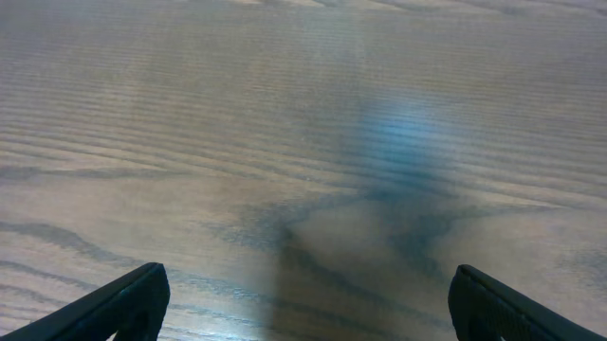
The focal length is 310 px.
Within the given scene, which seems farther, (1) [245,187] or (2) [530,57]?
(2) [530,57]

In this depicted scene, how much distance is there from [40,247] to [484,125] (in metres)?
0.322

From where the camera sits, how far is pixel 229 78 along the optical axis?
25.6 centimetres

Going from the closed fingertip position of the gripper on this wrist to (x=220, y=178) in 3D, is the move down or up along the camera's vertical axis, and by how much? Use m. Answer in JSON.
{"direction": "up", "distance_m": 0.028}

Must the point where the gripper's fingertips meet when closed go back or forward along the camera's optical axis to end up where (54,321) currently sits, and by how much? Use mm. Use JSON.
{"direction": "back", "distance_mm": 35}

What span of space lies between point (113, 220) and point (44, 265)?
1.94 inches

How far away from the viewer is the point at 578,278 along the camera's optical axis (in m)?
0.180

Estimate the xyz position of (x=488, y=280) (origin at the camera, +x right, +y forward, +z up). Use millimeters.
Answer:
(48, 79, -29)

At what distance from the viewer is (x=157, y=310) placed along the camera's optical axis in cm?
9.1

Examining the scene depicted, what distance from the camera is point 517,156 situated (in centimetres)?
21.4

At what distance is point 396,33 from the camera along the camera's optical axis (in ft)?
0.877

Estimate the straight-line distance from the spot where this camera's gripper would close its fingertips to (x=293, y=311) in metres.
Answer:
0.099

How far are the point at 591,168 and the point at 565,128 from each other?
0.107 ft

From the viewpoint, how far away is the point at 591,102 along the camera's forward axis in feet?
0.751

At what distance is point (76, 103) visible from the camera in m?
0.253

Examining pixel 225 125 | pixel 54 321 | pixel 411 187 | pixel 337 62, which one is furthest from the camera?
pixel 337 62

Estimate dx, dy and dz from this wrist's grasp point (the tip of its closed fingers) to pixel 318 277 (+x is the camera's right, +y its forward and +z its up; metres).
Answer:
(0.009, 0.093, -0.031)

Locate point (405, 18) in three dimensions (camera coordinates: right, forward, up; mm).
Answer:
(90, 275, 137)

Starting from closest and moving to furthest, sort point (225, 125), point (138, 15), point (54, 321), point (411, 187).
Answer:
point (54, 321), point (411, 187), point (225, 125), point (138, 15)

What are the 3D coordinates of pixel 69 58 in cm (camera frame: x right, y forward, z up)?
(-21.3, 27.5, 10.2)

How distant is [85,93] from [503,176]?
331 millimetres

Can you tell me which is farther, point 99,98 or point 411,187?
point 99,98

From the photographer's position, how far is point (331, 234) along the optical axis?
199mm

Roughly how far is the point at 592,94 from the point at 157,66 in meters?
0.349

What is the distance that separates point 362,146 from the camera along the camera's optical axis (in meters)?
0.224

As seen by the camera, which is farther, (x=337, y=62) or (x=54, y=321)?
(x=337, y=62)

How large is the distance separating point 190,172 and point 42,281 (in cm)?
11.4
